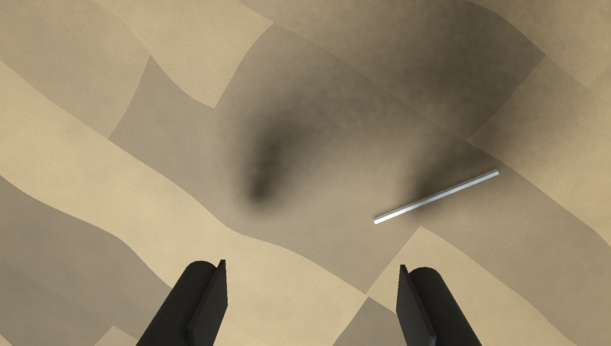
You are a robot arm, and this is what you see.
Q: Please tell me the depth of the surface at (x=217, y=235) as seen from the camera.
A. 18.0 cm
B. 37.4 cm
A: A
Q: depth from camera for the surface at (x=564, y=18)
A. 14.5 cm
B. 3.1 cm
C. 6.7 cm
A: A
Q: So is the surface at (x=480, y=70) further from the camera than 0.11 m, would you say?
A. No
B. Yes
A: B
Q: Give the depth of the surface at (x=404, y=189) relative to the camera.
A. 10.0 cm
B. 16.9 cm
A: B
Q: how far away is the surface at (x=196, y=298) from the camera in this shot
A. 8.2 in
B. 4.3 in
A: B
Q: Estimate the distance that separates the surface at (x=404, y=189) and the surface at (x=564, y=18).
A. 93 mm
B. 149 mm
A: A
